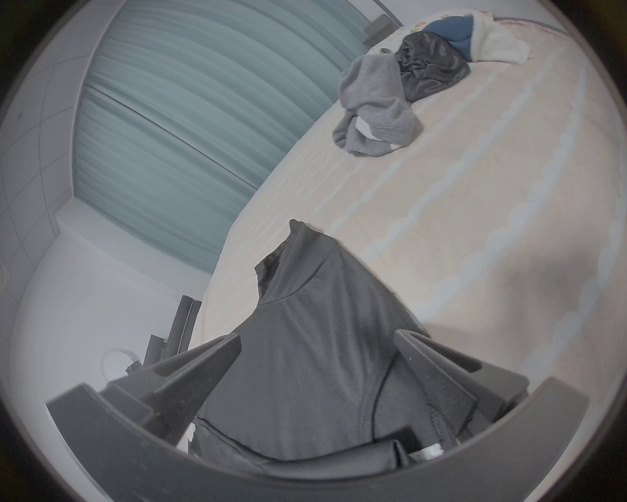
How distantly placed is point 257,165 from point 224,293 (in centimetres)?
119.0

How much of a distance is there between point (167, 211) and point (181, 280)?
95.9 centimetres

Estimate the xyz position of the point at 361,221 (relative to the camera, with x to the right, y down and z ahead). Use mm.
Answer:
(60, -36, 201)

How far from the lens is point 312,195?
345mm

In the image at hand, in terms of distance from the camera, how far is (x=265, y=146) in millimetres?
1222

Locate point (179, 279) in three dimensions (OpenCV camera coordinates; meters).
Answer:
(-1.834, 0.394, 1.934)

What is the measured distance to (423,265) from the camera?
123 mm

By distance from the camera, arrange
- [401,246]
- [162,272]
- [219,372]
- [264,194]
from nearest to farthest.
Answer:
[219,372] → [401,246] → [264,194] → [162,272]

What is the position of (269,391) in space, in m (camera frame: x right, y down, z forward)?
(-0.056, 0.180, 0.175)

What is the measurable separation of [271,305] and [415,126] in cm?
35.9

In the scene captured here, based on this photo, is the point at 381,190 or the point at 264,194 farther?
the point at 264,194

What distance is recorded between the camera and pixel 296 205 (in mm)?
391

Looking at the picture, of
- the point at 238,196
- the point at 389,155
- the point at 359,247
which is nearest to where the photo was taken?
the point at 359,247

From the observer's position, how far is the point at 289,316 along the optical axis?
0.214 metres

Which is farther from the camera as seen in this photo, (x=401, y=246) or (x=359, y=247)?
(x=359, y=247)

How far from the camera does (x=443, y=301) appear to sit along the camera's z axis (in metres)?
0.099

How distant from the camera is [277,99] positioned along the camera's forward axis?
0.984 m

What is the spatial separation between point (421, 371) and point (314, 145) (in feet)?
2.255

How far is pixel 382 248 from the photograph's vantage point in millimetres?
162

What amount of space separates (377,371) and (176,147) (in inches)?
75.77

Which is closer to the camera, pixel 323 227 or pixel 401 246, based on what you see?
pixel 401 246

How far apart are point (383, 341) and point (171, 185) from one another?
209.1 cm

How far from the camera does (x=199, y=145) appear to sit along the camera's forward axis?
1.142m
